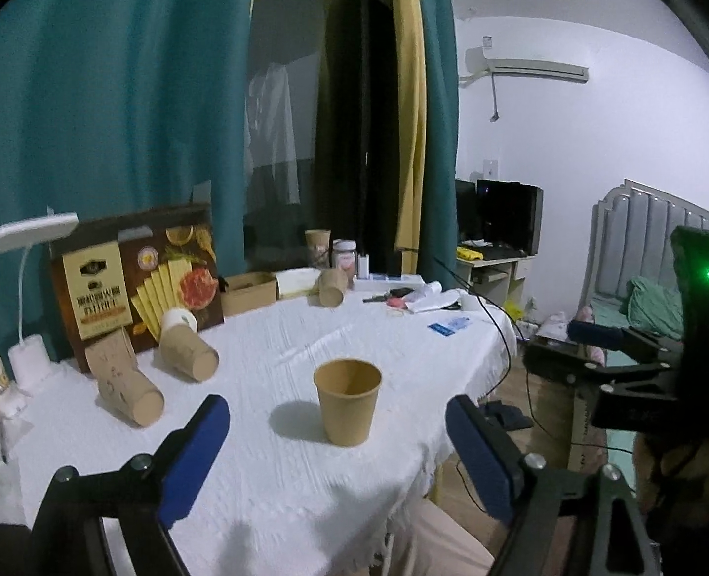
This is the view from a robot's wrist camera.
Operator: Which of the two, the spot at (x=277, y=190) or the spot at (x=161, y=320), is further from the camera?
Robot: The spot at (x=277, y=190)
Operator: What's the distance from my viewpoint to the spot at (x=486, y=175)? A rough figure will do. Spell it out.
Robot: One hundred ninety-three centimetres
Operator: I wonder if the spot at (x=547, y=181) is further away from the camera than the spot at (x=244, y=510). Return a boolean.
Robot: True
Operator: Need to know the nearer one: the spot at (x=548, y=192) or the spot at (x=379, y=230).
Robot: The spot at (x=379, y=230)
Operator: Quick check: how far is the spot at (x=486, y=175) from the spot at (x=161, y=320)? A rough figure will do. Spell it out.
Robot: Two hundred fourteen centimetres
